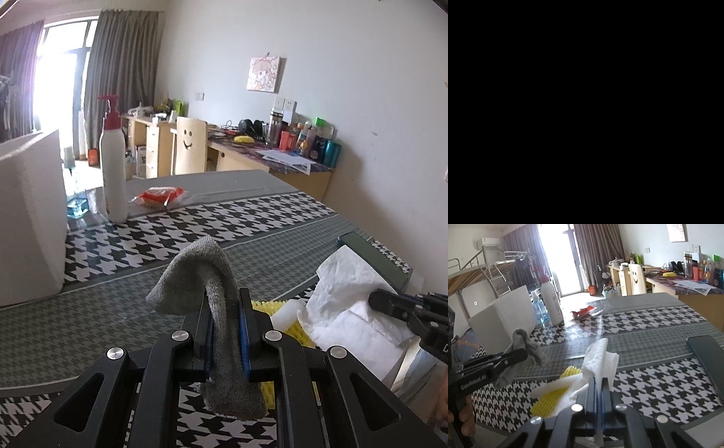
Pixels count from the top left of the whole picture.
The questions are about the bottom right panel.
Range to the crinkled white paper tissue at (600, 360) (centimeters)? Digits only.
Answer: 12.6
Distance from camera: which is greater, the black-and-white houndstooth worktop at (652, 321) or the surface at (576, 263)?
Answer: surface at (576, 263)
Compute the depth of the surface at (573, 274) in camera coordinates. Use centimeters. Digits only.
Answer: 367.6
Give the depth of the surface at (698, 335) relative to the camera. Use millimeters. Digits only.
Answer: 236
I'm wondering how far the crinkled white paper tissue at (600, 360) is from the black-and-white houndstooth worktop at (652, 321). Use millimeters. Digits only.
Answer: 273
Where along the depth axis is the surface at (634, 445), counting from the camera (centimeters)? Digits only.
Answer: 4.0
